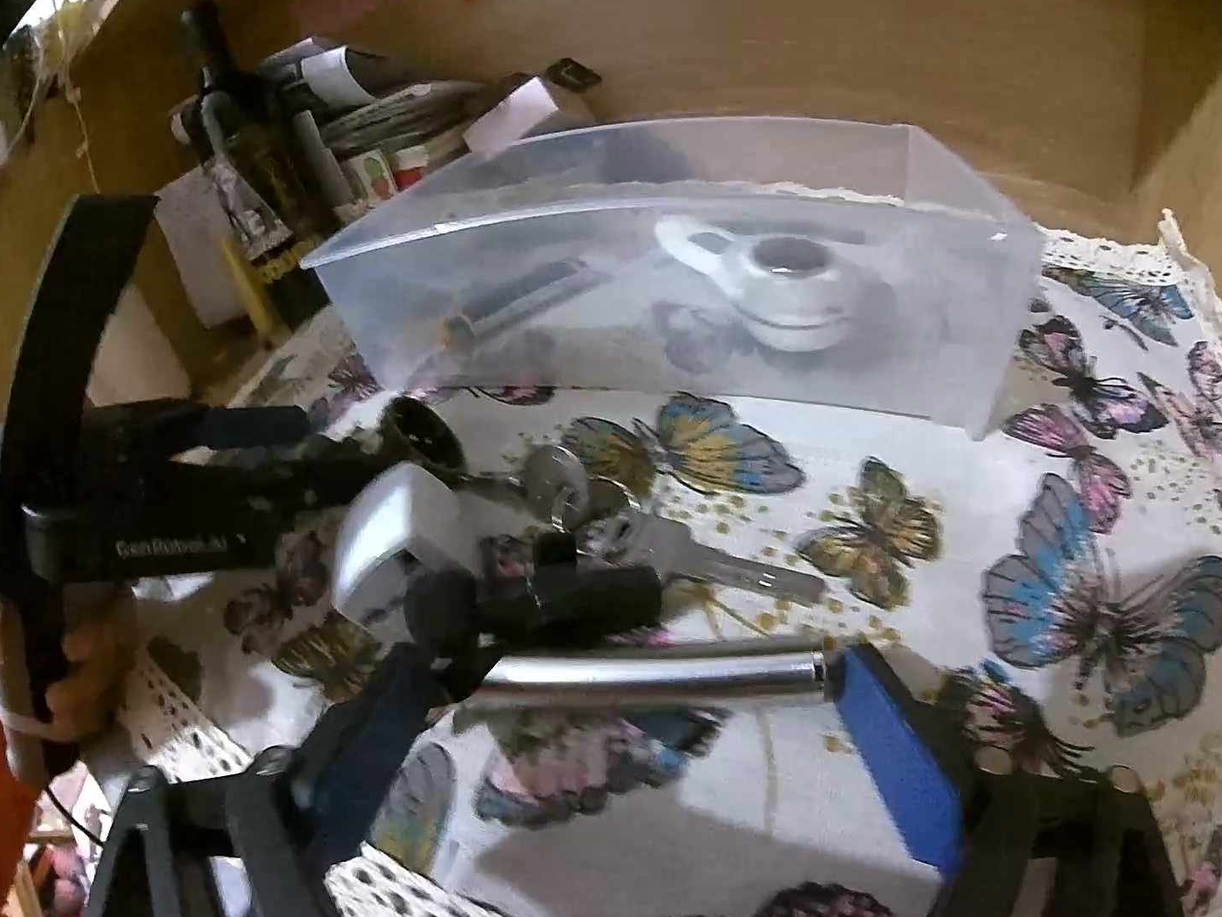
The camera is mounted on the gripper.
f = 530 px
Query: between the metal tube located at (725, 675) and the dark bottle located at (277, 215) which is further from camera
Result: the dark bottle
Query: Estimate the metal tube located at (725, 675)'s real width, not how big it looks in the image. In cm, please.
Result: about 1.2 centimetres
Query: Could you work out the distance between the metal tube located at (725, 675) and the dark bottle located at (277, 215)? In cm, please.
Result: about 37.2 centimetres
